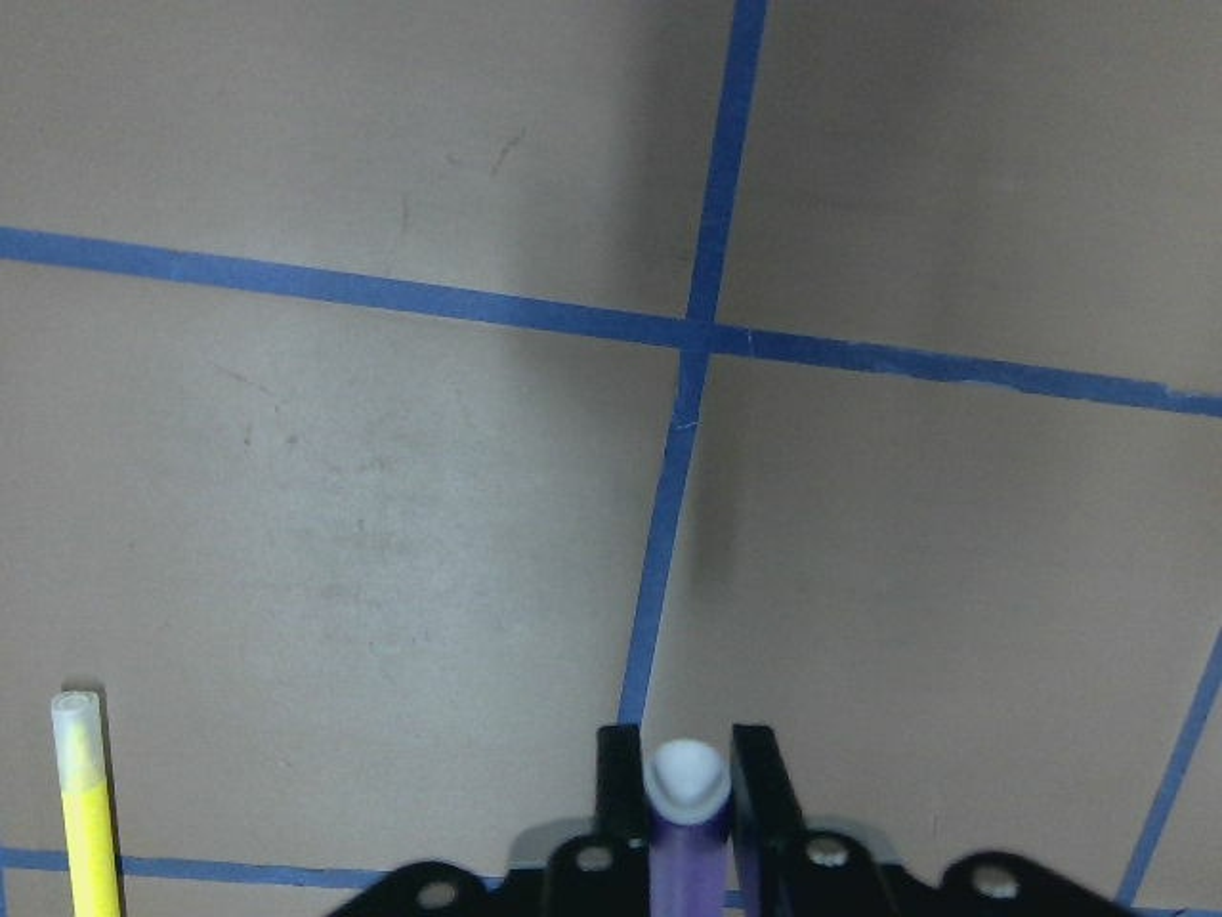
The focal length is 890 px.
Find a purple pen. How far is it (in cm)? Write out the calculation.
Pixel: (684, 772)
Opposite edges: (652, 828), (728, 828)
Size in the image = 728 - 652 = 76 px
Physical size: about 1.1 cm
Depth = focal length * physical size / size in the image = 890 * 1.1 / 76 = 12.9 cm
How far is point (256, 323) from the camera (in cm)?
28.8
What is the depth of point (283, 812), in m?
0.348
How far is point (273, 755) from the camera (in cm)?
33.9
